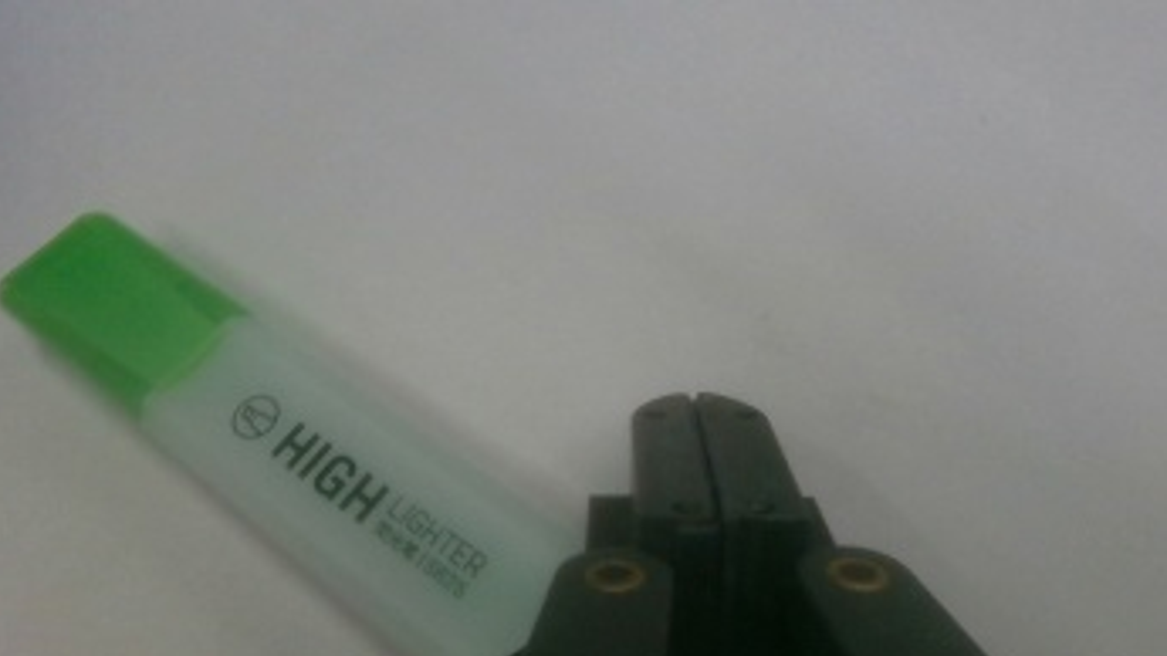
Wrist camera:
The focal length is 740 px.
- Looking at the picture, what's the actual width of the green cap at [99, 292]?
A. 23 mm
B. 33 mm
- A
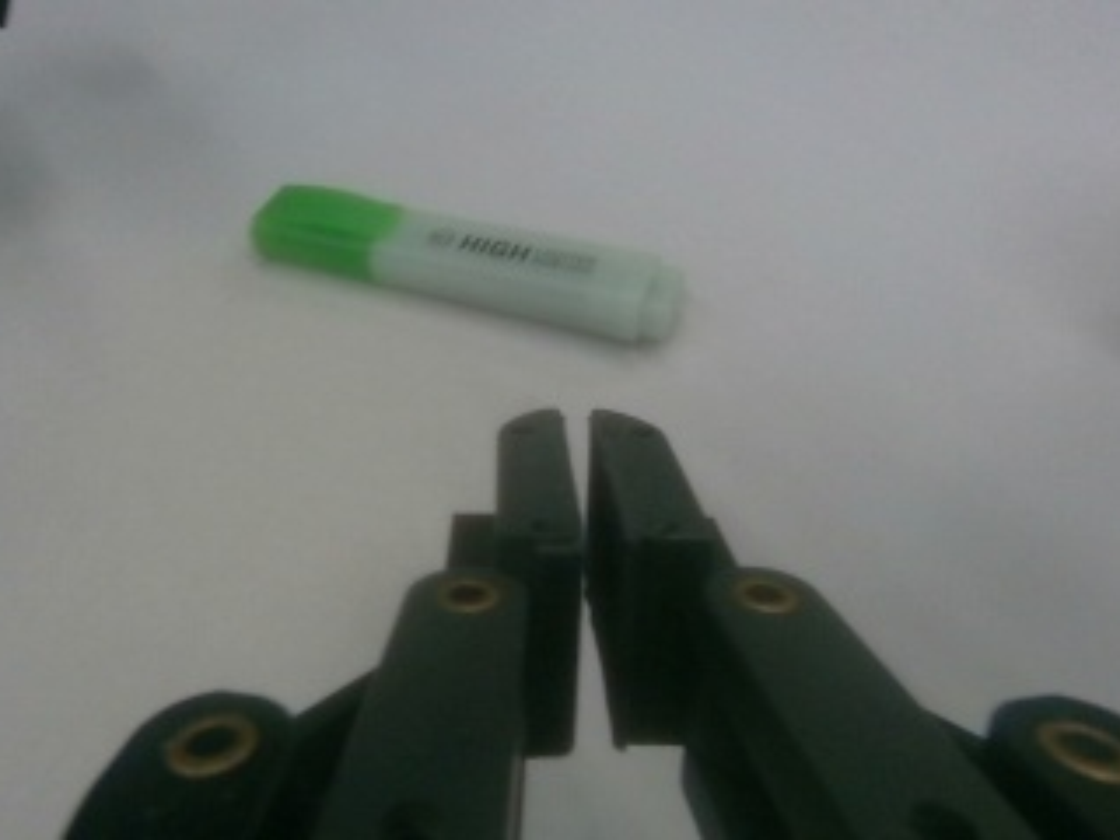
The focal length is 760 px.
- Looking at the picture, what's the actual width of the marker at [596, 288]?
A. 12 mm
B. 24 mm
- B
